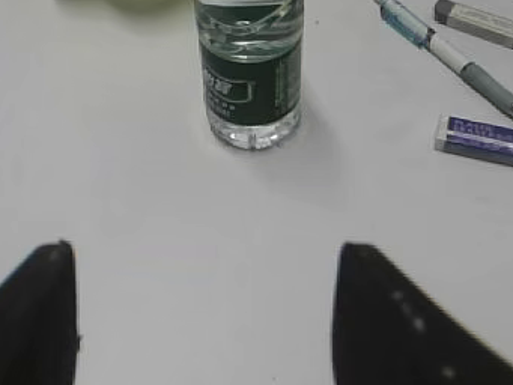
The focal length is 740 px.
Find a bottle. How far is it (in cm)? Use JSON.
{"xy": [251, 20], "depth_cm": 35.8}
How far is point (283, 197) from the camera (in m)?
0.417
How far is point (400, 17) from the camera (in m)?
0.503
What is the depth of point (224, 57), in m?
0.378
